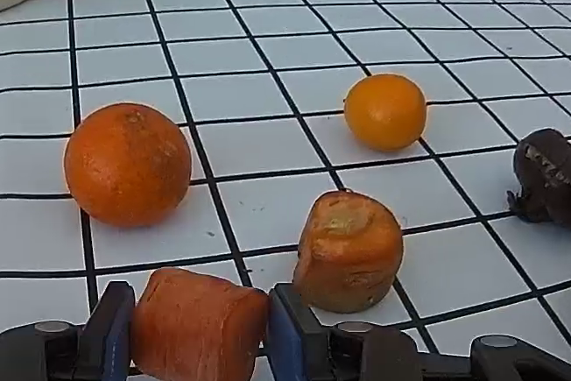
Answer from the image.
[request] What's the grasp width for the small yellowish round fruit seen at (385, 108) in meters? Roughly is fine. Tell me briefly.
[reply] roughly 0.03 m
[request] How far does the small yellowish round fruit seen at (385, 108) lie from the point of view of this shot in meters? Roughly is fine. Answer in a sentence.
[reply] The depth is 0.24 m.
